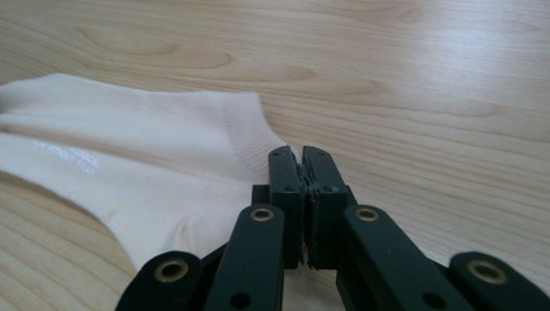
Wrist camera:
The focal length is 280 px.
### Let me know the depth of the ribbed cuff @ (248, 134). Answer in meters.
about 0.123 m

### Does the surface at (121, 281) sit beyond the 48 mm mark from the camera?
yes

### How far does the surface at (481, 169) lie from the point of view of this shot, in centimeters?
about 10.7 cm

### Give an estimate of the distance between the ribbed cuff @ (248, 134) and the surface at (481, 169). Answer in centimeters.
about 9.3 cm

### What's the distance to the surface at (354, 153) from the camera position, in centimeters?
about 11.9 cm

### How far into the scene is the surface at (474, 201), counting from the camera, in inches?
about 4.0 in

